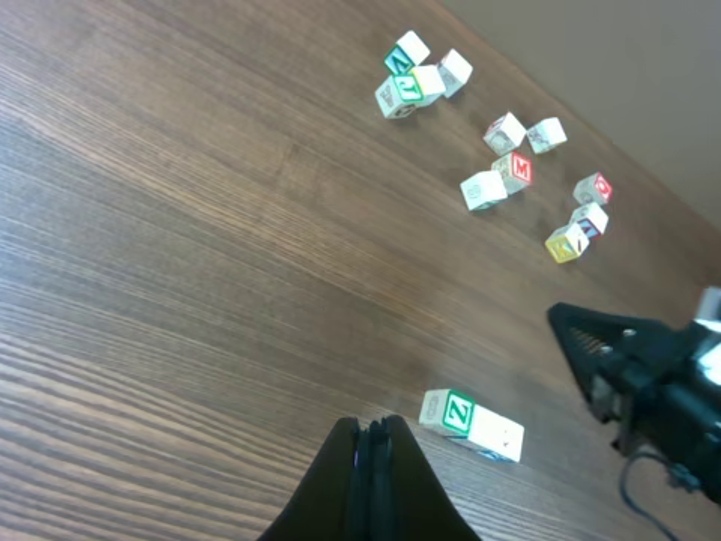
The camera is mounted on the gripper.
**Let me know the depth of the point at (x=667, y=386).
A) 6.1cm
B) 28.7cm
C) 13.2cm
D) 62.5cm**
B) 28.7cm

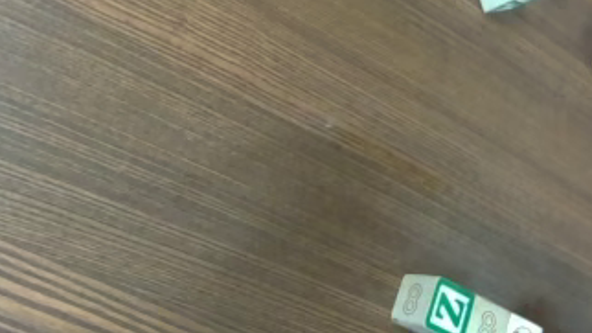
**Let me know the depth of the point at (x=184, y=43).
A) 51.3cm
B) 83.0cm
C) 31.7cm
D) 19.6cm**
C) 31.7cm

